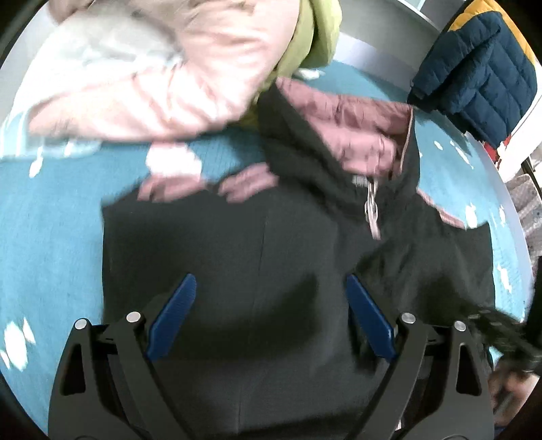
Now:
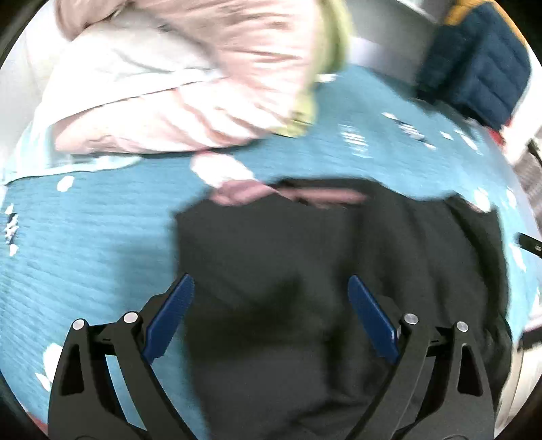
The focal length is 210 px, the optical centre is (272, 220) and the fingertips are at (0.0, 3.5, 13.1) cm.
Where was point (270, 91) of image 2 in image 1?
[223, 77]
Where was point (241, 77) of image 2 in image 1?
[197, 62]
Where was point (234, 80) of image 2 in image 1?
[191, 65]
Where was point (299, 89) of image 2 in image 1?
[255, 75]
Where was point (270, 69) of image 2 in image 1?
[226, 53]
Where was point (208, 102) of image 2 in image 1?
[163, 88]
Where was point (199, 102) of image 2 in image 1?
[154, 88]
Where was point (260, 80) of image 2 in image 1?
[214, 65]
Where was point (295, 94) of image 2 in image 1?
[249, 81]
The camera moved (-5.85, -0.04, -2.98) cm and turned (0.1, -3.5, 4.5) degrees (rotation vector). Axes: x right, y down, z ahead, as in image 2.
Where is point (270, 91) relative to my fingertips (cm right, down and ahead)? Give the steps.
Same point in image 1: (223, 77)
Lens distortion: too large to triangulate
Depth ≈ 25.8 cm
Right of the camera ≈ -0.3 cm
Down from the camera ≈ -18.3 cm
Offset = (right, down, depth) - fingertips = (-0.3, -18.3, 25.8) - (0.0, 3.5, 13.1) = (-0.3, -21.8, 12.7) cm
Between the fingers? no
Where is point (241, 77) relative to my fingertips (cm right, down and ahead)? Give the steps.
Same point in image 1: (197, 62)
Lens distortion: too large to triangulate
Depth ≈ 24.6 cm
Right of the camera ≈ -4.4 cm
Down from the camera ≈ -20.3 cm
Offset = (right, down, depth) - fingertips = (-4.4, -20.3, 24.6) - (0.0, 3.5, 13.1) = (-4.4, -23.8, 11.5) cm
Between the fingers? no
